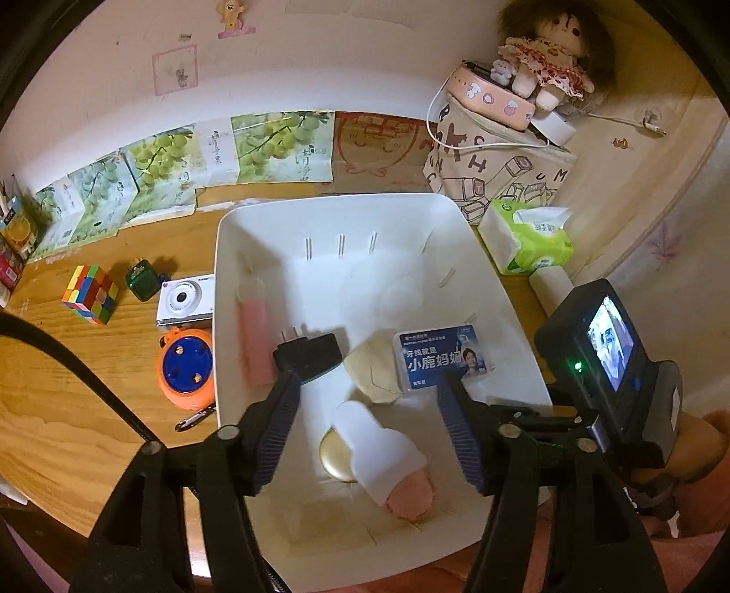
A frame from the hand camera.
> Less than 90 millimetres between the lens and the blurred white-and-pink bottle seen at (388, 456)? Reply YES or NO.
NO
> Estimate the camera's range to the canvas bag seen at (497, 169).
313 millimetres
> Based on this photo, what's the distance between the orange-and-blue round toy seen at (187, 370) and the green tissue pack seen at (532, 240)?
423 millimetres
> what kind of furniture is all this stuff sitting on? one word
desk
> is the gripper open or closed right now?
the gripper is open.
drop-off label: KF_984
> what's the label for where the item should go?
it should go to KF_984.
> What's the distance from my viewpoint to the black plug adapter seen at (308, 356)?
245 millimetres
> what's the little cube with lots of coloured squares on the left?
a rubik's cube
